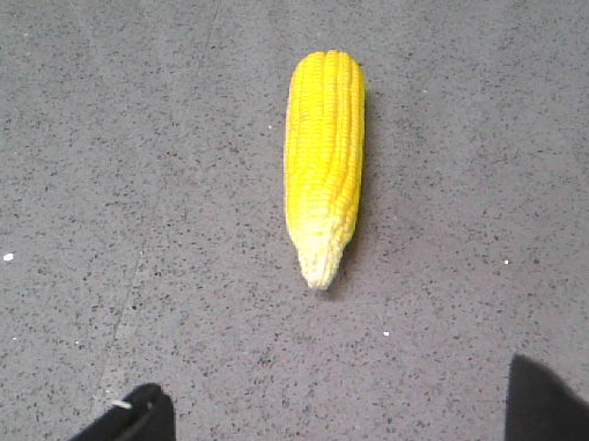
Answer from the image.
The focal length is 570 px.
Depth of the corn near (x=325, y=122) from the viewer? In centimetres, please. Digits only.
35
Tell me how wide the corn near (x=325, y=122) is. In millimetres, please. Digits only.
46
